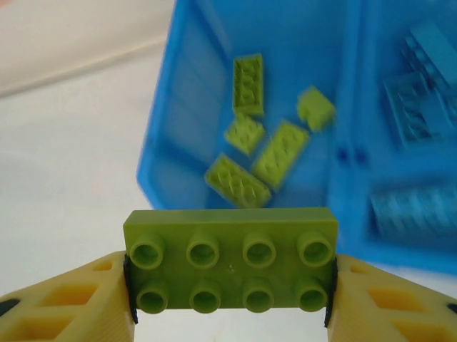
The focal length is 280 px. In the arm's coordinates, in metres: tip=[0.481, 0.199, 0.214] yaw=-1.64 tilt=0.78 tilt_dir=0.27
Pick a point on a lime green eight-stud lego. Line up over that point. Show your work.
Lime green eight-stud lego: pixel (230, 260)
Spot straight below the gripper: (231, 271)
Gap right in the picture ≈ 0.004 m
Gap up in the picture ≈ 0.004 m
Picture right, in the arm's axes = (cos(yaw), sin(yaw)) = (cos(-1.64), sin(-1.64)) = (-0.069, -0.998)
Picture up, in the arm's axes = (-sin(yaw), cos(yaw)) = (0.998, -0.069)
Move = gap right × picture right + gap up × picture up = 0.004 × (-0.069, -0.998) + 0.004 × (0.998, -0.069) = (0.004, -0.004) m
New position = tip + move = (0.481, 0.199) + (0.004, -0.004) = (0.485, 0.195) m
Length of the move = √(0.004² + (-0.004)²) = 0.006 m
Already lined up (within 0.02 m)? 0.006 < 0.02, so yes
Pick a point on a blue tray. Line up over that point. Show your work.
Blue tray: pixel (163, 146)
Spot straight below the gripper: (231, 271)
Gap right in the picture ≈ -0.087 m
Gap up in the picture ≈ 0.085 m
Picture right, in the arm's axes = (cos(yaw), sin(yaw)) = (cos(-1.64), sin(-1.64)) = (-0.069, -0.998)
Picture up, in the arm's axes = (-sin(yaw), cos(yaw)) = (0.998, -0.069)
Move = gap right × picture right + gap up × picture up = -0.087 × (-0.069, -0.998) + 0.085 × (0.998, -0.069) = (0.091, 0.081) m
New position = tip + move = (0.481, 0.199) + (0.091, 0.081) = (0.572, 0.280) m
Length of the move = √(0.091² + 0.081²) = 0.122 m
Already lined up (within 0.02 m)? 0.122 ≥ 0.02, so no
